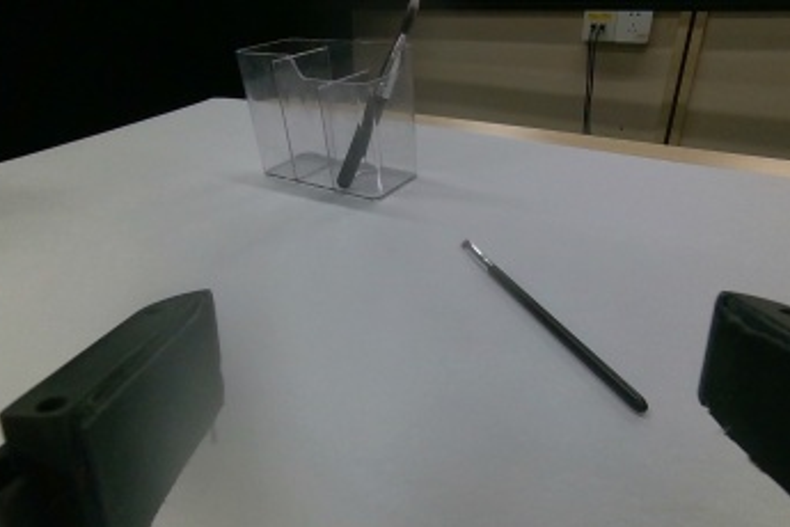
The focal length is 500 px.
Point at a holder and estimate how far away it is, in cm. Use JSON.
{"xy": [314, 81], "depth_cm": 34.1}
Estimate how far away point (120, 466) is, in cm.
6.0
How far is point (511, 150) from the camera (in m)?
0.443
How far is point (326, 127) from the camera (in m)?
0.357
